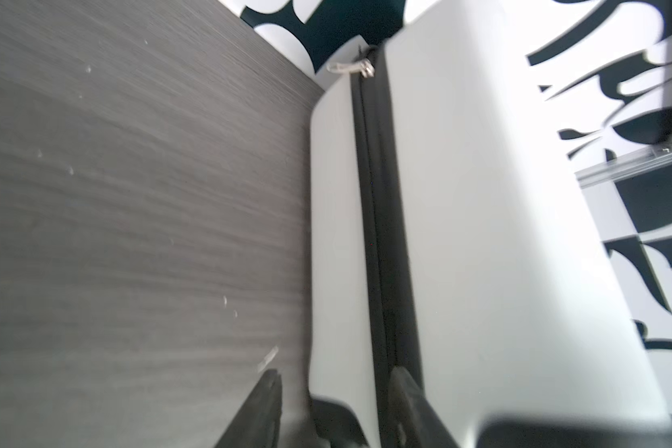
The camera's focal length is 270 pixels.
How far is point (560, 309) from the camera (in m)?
0.123
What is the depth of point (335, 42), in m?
0.379
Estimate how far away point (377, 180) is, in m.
0.213
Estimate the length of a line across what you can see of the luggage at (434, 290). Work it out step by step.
True size ≈ 19.6 cm
Edges: (312, 340), (594, 227)
Apparent size = √((594 - 312)² + (340 - 227)²) = 304 px
